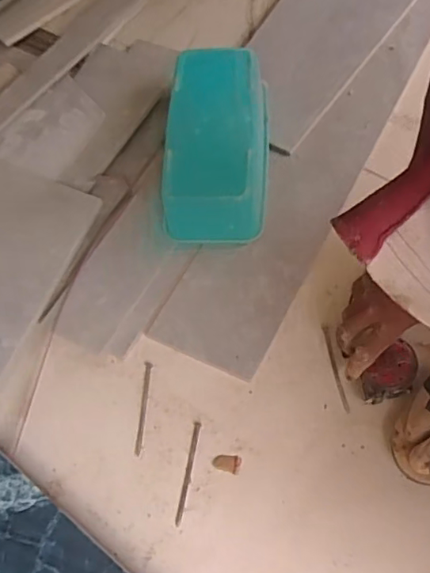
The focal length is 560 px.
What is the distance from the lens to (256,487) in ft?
1.862

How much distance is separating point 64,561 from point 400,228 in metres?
0.475

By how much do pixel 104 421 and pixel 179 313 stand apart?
0.498 ft

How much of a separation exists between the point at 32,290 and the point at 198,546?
0.362m

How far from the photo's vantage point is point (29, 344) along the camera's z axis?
67.6 centimetres

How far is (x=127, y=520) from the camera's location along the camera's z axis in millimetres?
571

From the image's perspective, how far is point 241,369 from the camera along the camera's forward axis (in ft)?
2.069

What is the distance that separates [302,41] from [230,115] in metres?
0.244

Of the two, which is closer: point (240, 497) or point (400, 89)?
point (240, 497)

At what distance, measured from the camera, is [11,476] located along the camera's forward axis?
0.573m

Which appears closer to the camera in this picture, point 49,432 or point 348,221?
point 348,221

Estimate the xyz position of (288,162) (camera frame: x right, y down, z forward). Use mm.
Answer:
(101, -164, 760)

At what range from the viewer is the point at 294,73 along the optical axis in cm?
82.4

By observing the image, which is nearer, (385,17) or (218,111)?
(218,111)

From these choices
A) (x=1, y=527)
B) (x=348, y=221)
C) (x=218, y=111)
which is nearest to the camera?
(x=348, y=221)

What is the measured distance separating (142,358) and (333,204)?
313 mm

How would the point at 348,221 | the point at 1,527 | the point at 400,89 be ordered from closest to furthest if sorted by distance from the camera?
1. the point at 348,221
2. the point at 1,527
3. the point at 400,89

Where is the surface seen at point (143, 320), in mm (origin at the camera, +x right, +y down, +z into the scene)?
(-83, 43, 677)

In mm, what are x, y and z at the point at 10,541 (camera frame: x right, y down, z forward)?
(-196, 248, 537)

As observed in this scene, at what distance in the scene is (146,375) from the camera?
651 mm

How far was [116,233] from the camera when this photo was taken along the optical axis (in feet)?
2.379

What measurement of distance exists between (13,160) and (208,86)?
28.2cm

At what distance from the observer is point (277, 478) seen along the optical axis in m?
0.570
